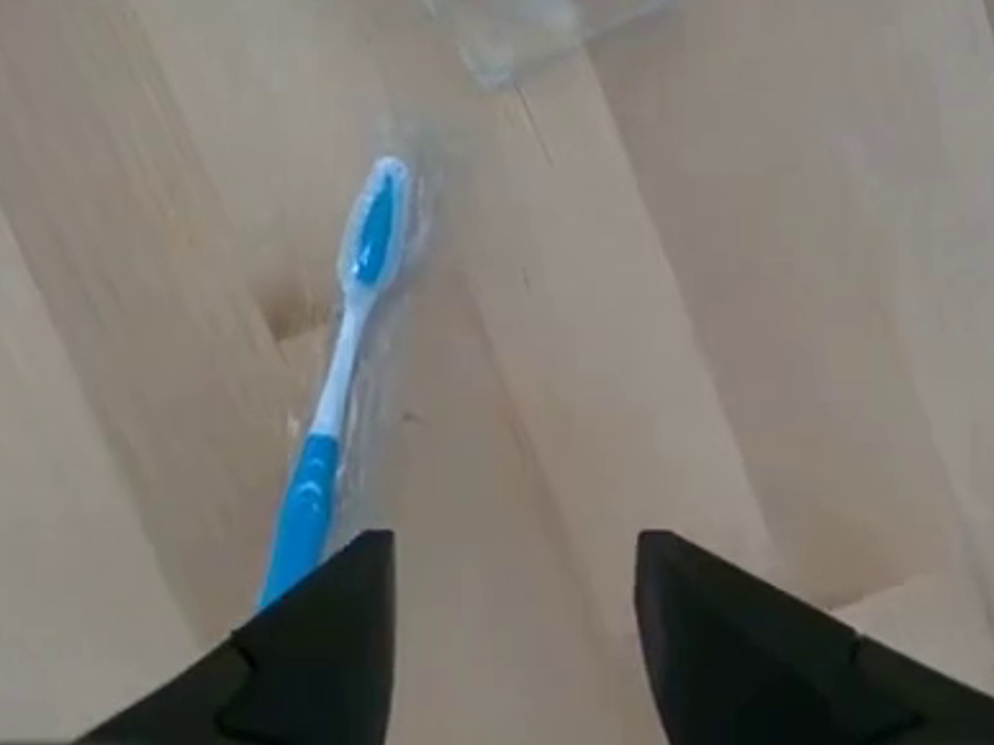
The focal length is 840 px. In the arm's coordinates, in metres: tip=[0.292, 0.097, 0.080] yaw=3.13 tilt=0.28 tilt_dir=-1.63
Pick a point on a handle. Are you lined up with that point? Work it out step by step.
Handle: pixel (306, 504)
Spot straight below the gripper: (487, 472)
Offset right in the picture ≈ -0.043 m
Offset up in the picture ≈ -0.006 m
Picture right, in the arm's axes = (cos(yaw), sin(yaw)) = (cos(3.13), sin(3.13)) = (-1.000, 0.012)
Picture up, in the arm's axes = (-sin(yaw), cos(yaw)) = (-0.012, -1.000)
Move = offset right · picture right + offset up · picture up = -0.043 · (-1.000, 0.012) + (-0.006) · (-0.012, -1.000) = (0.043, 0.005) m
Goal = tip + move = (0.292, 0.097) + (0.043, 0.005) = (0.335, 0.102) m
Length of the move = √(0.043² + 0.005²) = 0.043 m
Lined up (within 0.02 m)? 0.043 ≥ 0.02, so no
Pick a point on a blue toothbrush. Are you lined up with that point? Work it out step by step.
Blue toothbrush: pixel (381, 217)
Spot straight below the gripper: (487, 472)
Offset right in the picture ≈ -0.024 m
Offset up in the picture ≈ 0.058 m
Picture right, in the arm's axes = (cos(yaw), sin(yaw)) = (cos(3.13), sin(3.13)) = (-1.000, 0.012)
Picture up, in the arm's axes = (-sin(yaw), cos(yaw)) = (-0.012, -1.000)
Move = offset right · picture right + offset up · picture up = -0.024 · (-1.000, 0.012) + 0.058 · (-0.012, -1.000) = (0.023, -0.058) m
Goal = tip + move = (0.292, 0.097) + (0.023, -0.058) = (0.315, 0.039) m
Length of the move = √(0.023² + (-0.058)²) = 0.062 m
Lined up (within 0.02 m)? 0.062 ≥ 0.02, so no
